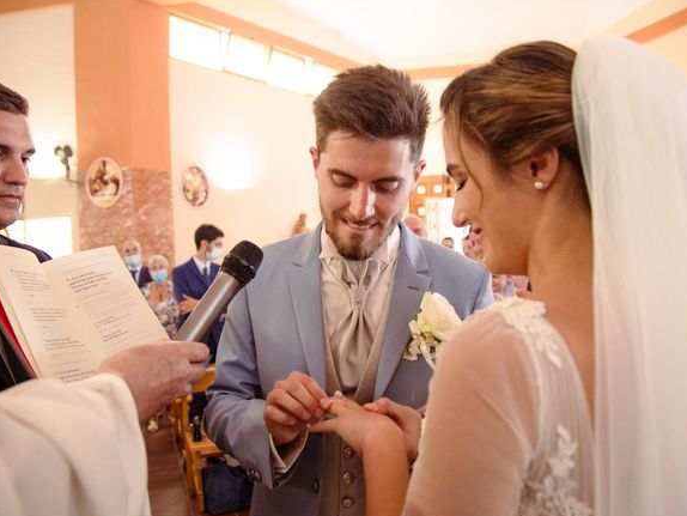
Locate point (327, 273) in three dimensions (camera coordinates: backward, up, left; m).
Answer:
(-1.92, -0.05, 0.05)

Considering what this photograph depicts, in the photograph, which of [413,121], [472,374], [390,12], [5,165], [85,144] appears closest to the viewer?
[472,374]

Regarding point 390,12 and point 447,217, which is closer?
point 390,12

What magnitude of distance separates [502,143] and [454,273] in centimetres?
93

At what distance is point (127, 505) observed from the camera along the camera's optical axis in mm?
960

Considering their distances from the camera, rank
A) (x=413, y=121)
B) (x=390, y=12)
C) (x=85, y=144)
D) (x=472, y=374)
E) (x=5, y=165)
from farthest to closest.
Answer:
(x=390, y=12), (x=85, y=144), (x=5, y=165), (x=413, y=121), (x=472, y=374)

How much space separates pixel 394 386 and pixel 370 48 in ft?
35.6

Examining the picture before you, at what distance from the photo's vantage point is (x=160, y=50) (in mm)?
7838

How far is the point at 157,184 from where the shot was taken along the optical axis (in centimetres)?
775

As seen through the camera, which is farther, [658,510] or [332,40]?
[332,40]

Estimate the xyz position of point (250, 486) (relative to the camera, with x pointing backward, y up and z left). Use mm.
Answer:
(-4505, -1817, 736)

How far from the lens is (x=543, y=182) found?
3.40ft

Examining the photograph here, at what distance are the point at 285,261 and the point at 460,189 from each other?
89 centimetres

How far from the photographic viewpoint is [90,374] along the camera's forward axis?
1.32m

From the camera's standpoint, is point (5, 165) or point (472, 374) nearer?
point (472, 374)

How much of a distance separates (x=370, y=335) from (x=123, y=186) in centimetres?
641

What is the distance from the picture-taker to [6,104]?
2231 mm

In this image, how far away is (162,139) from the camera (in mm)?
7896

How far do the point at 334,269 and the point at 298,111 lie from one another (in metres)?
8.66

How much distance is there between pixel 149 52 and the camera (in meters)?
7.67

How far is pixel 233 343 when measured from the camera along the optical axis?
1833mm

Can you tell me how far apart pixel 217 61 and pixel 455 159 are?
27.5 feet

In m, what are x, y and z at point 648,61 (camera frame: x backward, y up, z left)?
(-1.05, 0.37, -0.57)
